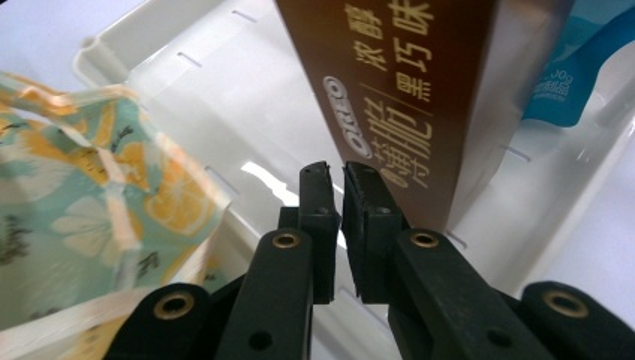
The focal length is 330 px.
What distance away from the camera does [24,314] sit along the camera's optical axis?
0.095 metres

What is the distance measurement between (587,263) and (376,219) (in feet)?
0.442

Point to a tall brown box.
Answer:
(408,90)

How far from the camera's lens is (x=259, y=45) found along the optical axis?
0.264 m

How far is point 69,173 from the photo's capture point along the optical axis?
0.144 meters

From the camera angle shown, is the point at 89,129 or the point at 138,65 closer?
the point at 89,129

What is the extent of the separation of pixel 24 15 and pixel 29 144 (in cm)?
34.0

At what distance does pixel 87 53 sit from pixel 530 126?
0.308 metres

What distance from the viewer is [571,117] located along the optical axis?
17.0cm

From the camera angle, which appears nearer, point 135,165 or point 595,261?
point 595,261

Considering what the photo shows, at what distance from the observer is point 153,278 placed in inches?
4.71

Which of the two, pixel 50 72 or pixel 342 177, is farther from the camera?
pixel 50 72

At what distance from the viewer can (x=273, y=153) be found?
209 millimetres

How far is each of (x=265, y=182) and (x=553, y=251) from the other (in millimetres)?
154

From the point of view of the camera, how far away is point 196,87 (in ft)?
0.828

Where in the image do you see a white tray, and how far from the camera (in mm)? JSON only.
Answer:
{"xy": [226, 98], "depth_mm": 241}

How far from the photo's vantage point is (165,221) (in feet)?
0.501

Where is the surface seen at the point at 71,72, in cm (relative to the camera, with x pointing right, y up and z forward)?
(-22.7, 9.9, 29.9)

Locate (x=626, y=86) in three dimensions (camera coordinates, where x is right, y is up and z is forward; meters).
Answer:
(0.160, 0.048, 0.167)
